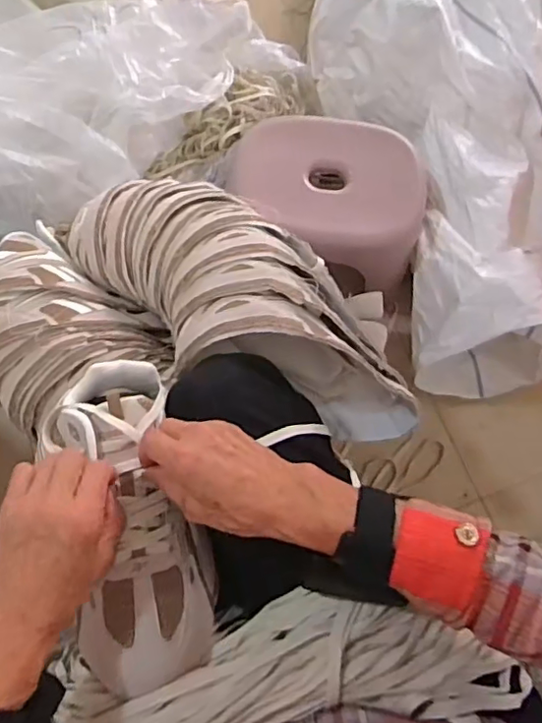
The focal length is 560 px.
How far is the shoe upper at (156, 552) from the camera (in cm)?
45.2
